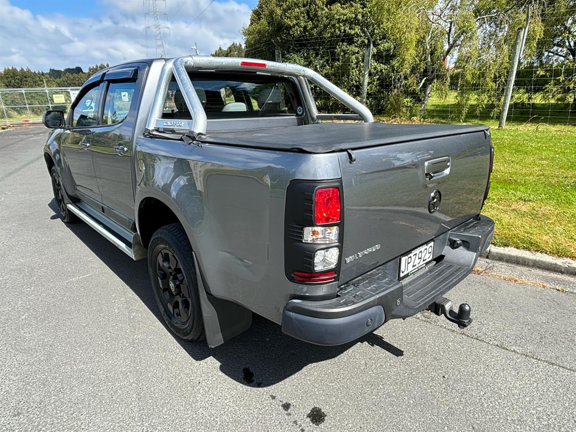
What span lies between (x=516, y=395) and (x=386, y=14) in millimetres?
13622

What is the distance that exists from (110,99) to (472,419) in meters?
3.90

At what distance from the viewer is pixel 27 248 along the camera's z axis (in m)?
4.77

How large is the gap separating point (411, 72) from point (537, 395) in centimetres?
1326

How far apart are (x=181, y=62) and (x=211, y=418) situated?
96.7 inches

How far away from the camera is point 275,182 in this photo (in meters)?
1.79

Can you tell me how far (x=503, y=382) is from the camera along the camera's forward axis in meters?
2.38

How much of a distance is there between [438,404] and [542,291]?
1.90 m

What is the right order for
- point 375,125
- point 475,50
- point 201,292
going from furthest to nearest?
point 475,50, point 375,125, point 201,292

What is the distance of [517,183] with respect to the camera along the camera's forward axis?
19.5ft

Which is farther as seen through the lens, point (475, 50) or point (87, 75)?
point (87, 75)

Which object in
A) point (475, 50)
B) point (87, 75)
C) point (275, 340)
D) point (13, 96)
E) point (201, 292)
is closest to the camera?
point (201, 292)

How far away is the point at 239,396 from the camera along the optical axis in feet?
7.64

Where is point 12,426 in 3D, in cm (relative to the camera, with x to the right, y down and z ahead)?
(-155, 118, 212)

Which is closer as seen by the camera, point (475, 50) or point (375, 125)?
point (375, 125)

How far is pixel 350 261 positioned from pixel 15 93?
3210cm

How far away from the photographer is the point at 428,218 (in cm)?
239

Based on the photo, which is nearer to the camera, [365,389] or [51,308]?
[365,389]

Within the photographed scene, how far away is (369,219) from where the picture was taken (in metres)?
1.96

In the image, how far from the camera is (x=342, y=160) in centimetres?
177

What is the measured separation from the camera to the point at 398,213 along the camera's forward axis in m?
2.13

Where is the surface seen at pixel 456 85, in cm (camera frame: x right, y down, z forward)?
(562, -435, 1260)

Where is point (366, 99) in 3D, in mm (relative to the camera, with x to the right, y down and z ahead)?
(3358, -4945, 16031)
